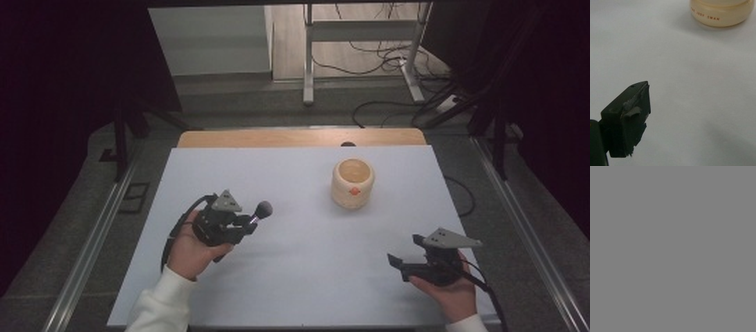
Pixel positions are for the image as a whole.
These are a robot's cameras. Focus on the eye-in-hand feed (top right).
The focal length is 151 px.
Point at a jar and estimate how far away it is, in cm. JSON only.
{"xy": [721, 12], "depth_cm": 21.0}
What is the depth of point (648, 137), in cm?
14.6
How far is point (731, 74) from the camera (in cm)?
18.1
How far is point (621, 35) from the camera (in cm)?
24.4
